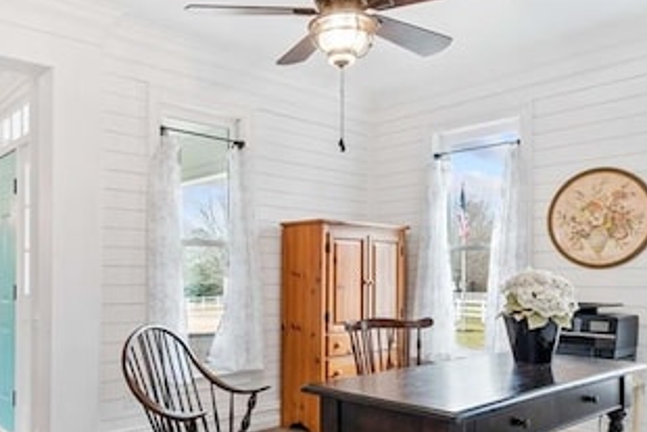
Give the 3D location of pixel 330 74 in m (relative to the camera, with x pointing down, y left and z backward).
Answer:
(-1.20, -0.04, -5.30)

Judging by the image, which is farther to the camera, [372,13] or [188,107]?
[188,107]

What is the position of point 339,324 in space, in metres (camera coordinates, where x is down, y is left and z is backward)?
(0.85, -0.11, -4.65)

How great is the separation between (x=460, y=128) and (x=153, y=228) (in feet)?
8.94

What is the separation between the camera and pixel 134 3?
3.86 metres

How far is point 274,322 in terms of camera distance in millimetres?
4989

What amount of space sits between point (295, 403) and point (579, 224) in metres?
2.50

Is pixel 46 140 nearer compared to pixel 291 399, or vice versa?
pixel 46 140

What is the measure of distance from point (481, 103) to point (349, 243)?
1.57 meters

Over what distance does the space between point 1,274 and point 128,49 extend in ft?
6.67

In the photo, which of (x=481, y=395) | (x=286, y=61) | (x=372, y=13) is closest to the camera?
(x=481, y=395)

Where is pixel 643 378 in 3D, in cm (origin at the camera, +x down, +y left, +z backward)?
(109, -210, -414)

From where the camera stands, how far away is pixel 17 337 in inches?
165

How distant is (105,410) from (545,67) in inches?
158

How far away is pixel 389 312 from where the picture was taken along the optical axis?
5.22 m

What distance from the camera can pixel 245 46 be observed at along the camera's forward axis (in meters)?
4.68

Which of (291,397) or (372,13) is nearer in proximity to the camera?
(372,13)

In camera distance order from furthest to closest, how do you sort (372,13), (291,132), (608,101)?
(291,132), (608,101), (372,13)

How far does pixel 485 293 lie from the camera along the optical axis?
5119 mm

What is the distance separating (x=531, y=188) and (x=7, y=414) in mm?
4347

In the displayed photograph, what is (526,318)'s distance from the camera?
260 centimetres

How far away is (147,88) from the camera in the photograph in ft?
14.0

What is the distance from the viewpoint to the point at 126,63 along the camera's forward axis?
4155mm
